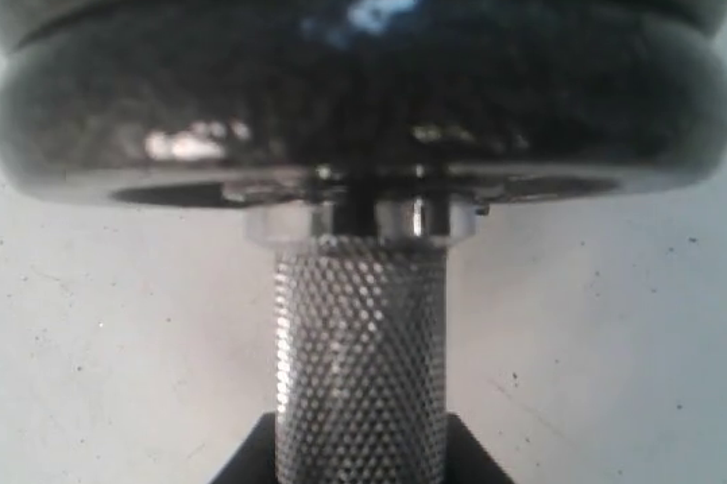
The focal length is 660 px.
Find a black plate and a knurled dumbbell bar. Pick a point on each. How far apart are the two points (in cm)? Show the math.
Black plate: pixel (359, 101), depth: about 5.9 cm
Knurled dumbbell bar: pixel (359, 367), depth: about 8.3 cm
Gap in the image plane: about 2.7 cm
Depth gap = 8.3 - 5.9 = 2.4 cm
Distance = sqrt(gap in the image plane^2 + depth gap^2) = sqrt(2.7^2 + 2.4^2) = 3.6 cm
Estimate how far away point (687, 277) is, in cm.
13.8
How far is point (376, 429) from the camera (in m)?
0.08
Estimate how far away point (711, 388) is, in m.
0.14
